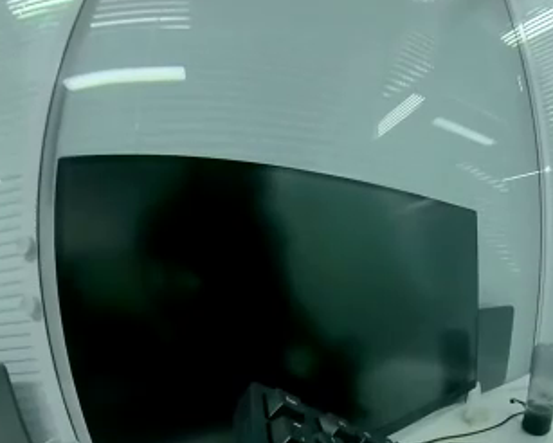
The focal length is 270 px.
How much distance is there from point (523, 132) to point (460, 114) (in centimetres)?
29.9

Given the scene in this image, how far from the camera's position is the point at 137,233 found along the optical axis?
242 mm

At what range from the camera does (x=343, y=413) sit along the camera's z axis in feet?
0.871

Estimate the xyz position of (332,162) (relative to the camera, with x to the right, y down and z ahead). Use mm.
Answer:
(99, -111, 518)

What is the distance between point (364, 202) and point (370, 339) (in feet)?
0.574

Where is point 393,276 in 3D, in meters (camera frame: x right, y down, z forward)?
(0.154, 0.068, 0.336)

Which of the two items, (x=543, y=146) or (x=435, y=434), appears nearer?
(x=435, y=434)

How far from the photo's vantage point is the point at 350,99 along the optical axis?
21.60 inches

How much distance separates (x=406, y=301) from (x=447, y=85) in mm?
596

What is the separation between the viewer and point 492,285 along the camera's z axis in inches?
21.80

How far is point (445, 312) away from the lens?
1.205 ft

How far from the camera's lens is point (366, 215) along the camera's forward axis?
0.336 m

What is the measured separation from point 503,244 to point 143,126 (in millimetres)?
844

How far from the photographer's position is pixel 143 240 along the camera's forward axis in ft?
0.796

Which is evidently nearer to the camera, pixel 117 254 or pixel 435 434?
pixel 117 254

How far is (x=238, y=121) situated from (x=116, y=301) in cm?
36.9

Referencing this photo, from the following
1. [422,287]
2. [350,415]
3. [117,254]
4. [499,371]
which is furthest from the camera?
[499,371]

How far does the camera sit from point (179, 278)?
24.6 cm

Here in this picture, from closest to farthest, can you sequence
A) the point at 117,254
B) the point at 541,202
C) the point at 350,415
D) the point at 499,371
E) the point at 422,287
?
the point at 117,254
the point at 350,415
the point at 422,287
the point at 499,371
the point at 541,202

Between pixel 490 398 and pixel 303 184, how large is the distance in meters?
0.685

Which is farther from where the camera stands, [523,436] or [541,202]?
[541,202]

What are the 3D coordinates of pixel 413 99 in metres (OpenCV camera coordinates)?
(0.287, -0.294, 0.583)

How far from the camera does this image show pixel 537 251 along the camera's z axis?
2.007 feet
